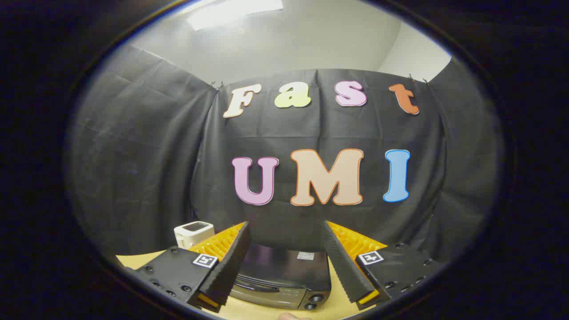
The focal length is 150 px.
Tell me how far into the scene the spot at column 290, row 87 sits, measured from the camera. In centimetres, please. About 80.2 centimetres.
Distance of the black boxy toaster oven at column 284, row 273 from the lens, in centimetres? About 38.0 centimetres.
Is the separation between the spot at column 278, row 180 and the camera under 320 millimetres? Nope.
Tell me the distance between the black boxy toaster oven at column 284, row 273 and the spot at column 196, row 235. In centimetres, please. About 41.1 centimetres.
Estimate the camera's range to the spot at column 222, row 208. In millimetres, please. About 791 millimetres.
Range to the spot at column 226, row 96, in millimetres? About 936 millimetres.
